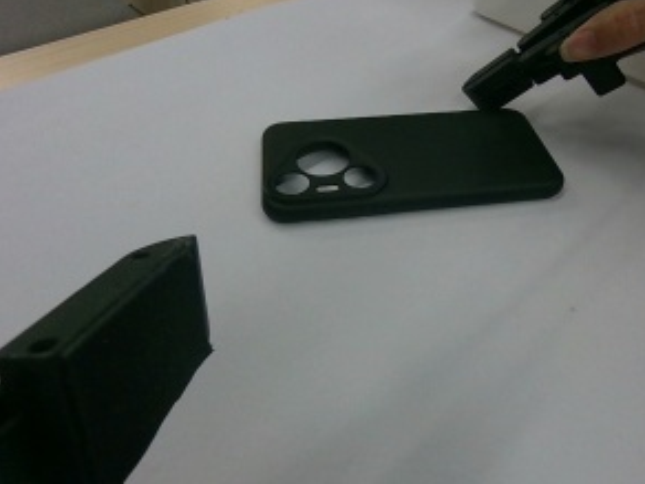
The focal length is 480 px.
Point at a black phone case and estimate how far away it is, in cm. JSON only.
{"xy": [449, 158], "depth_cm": 27.6}
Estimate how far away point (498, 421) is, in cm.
18.2
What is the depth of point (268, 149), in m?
0.274
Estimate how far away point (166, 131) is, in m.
0.294
